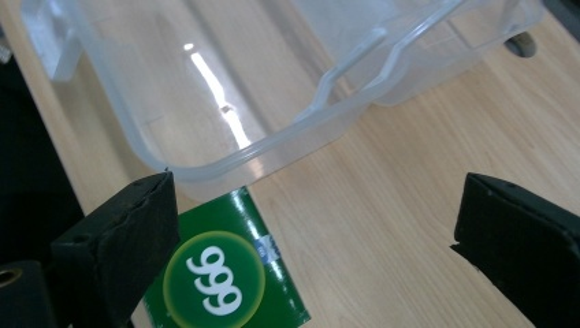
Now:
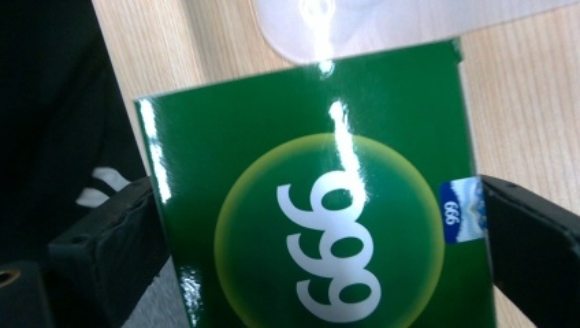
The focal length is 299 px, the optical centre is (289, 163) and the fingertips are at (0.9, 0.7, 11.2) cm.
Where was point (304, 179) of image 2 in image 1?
[197, 253]
